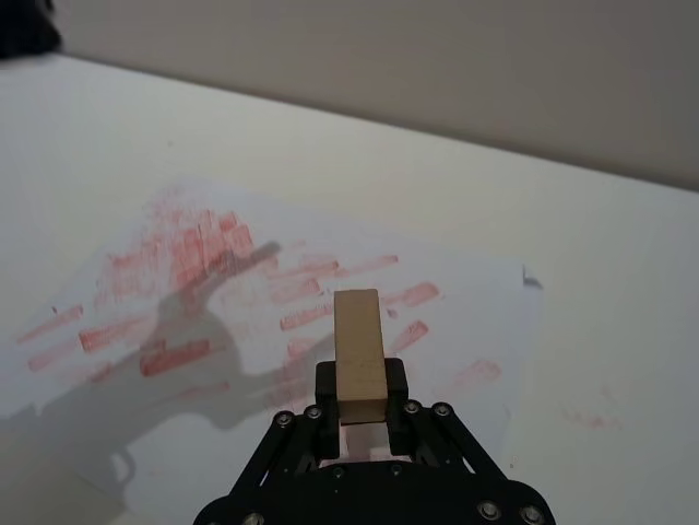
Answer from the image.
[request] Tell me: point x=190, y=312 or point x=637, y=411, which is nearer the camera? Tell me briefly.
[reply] Looking at point x=190, y=312 and point x=637, y=411, what sits nearer the lens is point x=637, y=411.
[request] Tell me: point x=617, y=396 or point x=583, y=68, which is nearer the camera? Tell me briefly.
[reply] Looking at point x=617, y=396 and point x=583, y=68, what sits nearer the lens is point x=617, y=396.
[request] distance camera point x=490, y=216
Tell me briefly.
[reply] Looking through the camera, point x=490, y=216 is about 30 centimetres away.
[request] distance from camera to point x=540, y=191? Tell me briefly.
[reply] From the viewpoint of this photo, point x=540, y=191 is 30 centimetres away.
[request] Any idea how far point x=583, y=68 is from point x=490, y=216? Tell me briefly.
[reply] As the crow flies, point x=583, y=68 to point x=490, y=216 is 11 centimetres.
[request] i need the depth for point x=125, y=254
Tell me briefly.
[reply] From the lens, point x=125, y=254 is about 31 centimetres away.
